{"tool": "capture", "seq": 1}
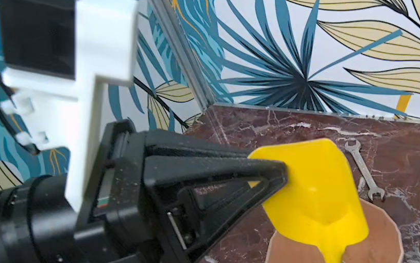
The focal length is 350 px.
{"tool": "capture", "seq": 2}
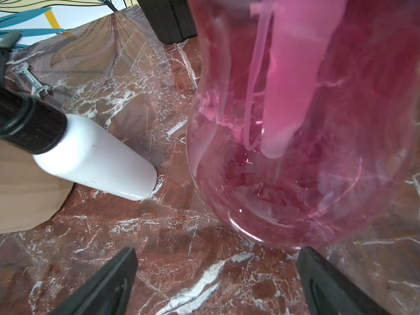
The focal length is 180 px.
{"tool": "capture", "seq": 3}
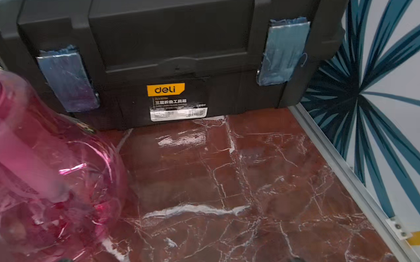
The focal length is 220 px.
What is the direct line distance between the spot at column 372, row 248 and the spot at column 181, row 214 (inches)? about 8.3 inches
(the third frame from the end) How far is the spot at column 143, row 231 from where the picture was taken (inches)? about 6.8 inches
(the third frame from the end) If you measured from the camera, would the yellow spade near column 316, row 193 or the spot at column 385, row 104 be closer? the yellow spade near column 316, row 193
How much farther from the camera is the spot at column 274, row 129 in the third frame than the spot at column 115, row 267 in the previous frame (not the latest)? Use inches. 10.9 inches
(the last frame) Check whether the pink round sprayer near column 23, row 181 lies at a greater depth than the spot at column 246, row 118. no
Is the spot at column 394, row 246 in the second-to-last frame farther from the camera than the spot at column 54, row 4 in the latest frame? no
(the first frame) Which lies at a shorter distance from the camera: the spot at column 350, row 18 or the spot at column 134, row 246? the spot at column 134, row 246
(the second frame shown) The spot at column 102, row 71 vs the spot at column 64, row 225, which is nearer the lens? the spot at column 64, row 225
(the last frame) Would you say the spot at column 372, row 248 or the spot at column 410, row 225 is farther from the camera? the spot at column 410, row 225
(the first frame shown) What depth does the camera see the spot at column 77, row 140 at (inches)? about 7.0 inches
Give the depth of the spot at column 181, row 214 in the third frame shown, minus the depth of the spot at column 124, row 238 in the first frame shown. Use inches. 3.7 inches
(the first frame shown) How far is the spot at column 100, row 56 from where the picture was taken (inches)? about 6.5 inches
